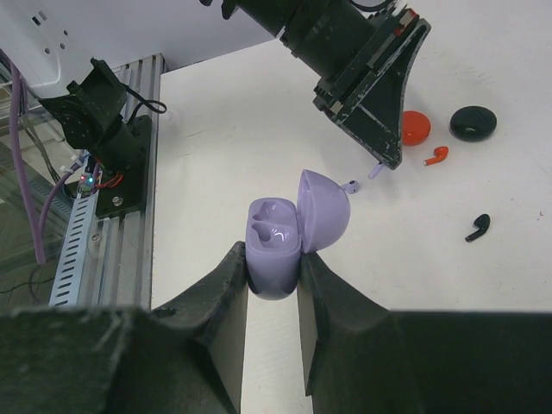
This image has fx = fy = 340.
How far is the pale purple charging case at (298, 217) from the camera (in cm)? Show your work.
True size ~ 4.6 cm
Edge pixels: (249, 272), (331, 180)
Size in pixels = sqrt((331 - 249)**2 + (272 - 180)**2) = 123 px
Distance from the camera = focal length * true size / size in pixels = 340 * 4.6 / 123 = 12.7 cm
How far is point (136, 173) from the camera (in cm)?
47.7
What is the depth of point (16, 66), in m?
0.354
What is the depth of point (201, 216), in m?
0.417
